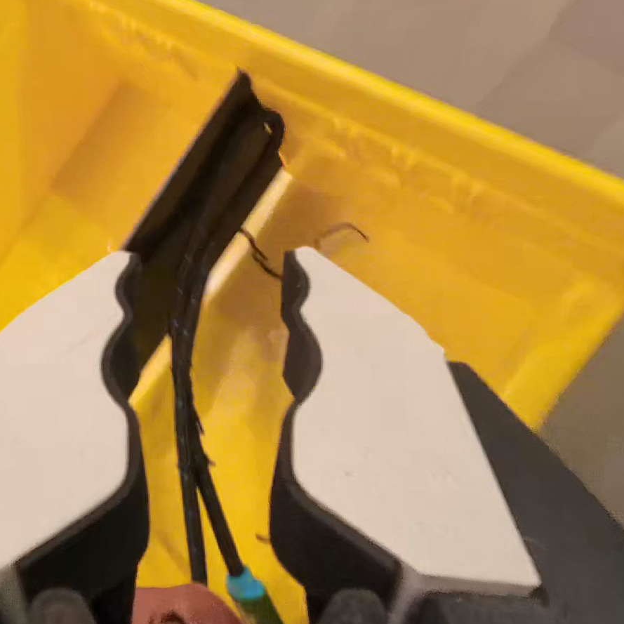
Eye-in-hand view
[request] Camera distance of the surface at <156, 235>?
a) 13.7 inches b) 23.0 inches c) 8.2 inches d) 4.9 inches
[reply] c)
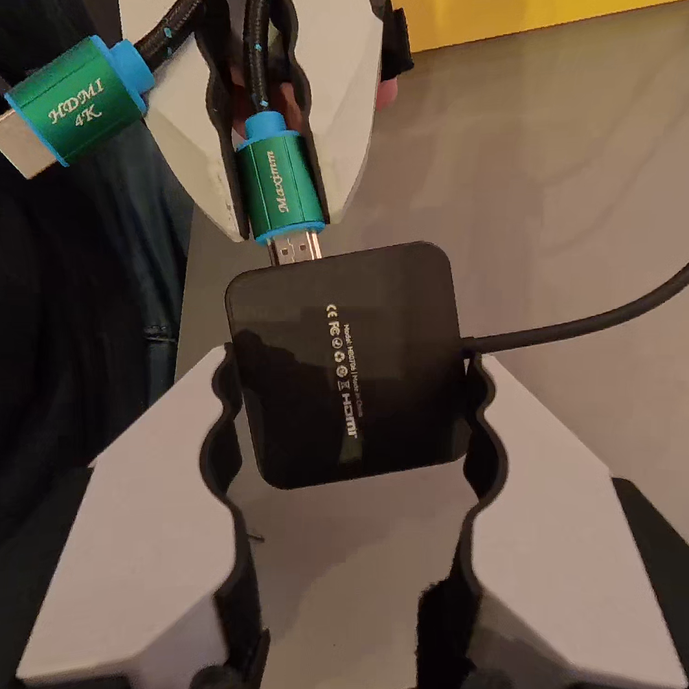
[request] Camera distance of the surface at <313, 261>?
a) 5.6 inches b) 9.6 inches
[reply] a)
